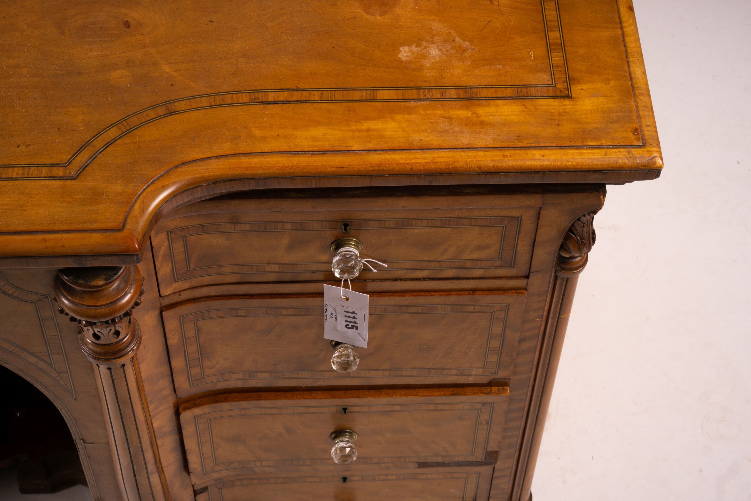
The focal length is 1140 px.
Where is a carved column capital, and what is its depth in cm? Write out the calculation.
Pixel: (102, 308)
Endpoints: (85, 267), (122, 360)
Span in the image = √((122 − 85)² + (360 − 267)²) = 100 px
Real span ≈ 9.4 cm
Depth = focal length × real span / span in the image = 1140 × 9.4 / 100 = 107.2 cm
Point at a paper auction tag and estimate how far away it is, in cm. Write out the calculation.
Pixel: (345, 316)
Endpoints: (334, 287), (357, 345)
Span in the image = √((357 − 334)² + (345 − 287)²) = 62 px
Real span ≈ 6.6 cm
Depth = focal length × real span / span in the image = 1140 × 6.6 / 62 = 121.4 cm
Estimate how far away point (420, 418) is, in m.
1.32
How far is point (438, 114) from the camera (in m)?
1.12
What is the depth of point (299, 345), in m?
1.25
